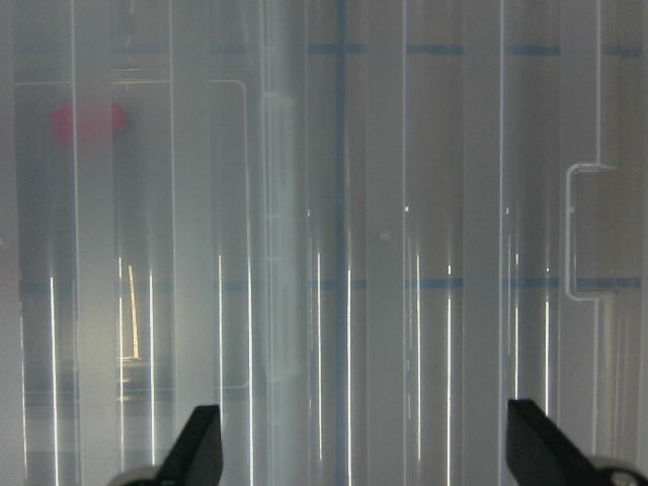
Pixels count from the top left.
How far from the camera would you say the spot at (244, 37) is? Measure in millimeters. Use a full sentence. Relative to the camera, the spot at (244, 37) sits at a depth of 464 mm.
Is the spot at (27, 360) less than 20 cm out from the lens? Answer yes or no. no
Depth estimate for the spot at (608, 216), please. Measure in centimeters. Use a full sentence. The spot at (608, 216) lies at roughly 48.9 cm from the camera.
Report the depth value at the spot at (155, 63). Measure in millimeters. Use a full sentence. The distance between the lens and the spot at (155, 63) is 461 mm.
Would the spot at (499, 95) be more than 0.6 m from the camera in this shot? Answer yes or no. no
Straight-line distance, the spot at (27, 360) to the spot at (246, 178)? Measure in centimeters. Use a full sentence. Between the spot at (27, 360) and the spot at (246, 178), the distance is 28.3 cm.
